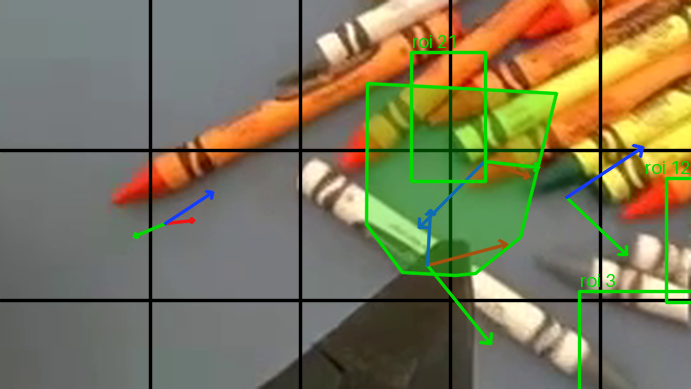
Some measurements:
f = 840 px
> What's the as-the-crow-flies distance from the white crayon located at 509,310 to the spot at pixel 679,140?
Approximately 5.8 cm.
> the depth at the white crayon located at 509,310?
Approximately 19.0 cm.
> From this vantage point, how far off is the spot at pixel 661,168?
Approximately 19.3 cm.
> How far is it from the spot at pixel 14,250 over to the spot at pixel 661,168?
Approximately 15.3 cm.
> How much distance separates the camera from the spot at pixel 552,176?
Approximately 19.7 cm.
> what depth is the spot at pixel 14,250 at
Approximately 21.2 cm.
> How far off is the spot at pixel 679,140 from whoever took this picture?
Approximately 19.3 cm.
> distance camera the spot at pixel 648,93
Approximately 19.7 cm.
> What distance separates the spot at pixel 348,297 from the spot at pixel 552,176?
Approximately 5.6 cm.
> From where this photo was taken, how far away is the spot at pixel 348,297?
Approximately 20.1 cm.
